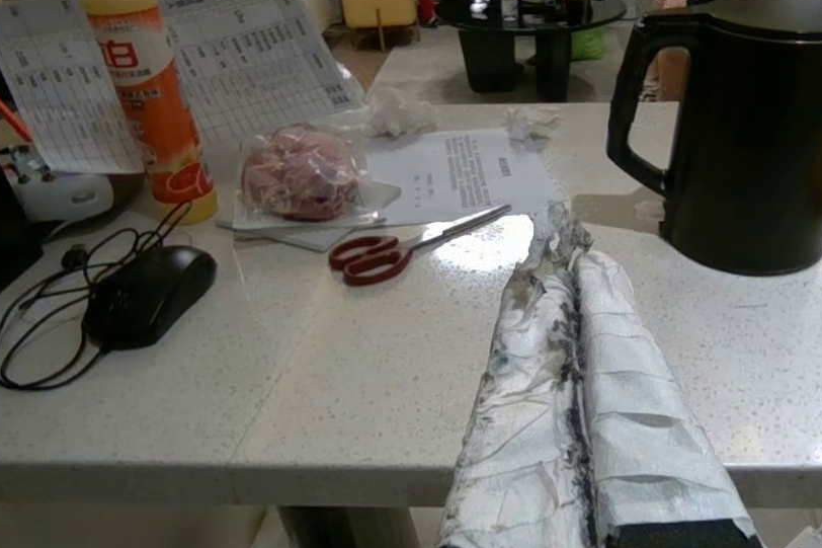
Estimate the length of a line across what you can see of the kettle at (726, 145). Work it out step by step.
Physical size ~ 20.0 cm
Endpoints: (690, 259), (772, 1)
Size in the image = sqrt((772 - 690)**2 + (259 - 1)**2) = 271 px
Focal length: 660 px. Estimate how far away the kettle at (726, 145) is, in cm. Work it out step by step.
Distance from the camera = focal length * physical size / size in the image = 660 * 20.0 / 271 = 48.7 cm
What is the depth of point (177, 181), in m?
0.587
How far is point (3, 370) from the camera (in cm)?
46.0
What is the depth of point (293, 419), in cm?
41.9
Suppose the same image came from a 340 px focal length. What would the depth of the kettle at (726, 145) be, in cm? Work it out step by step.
Distance from the camera = focal length * physical size / size in the image = 340 * 20.0 / 271 = 25.1 cm
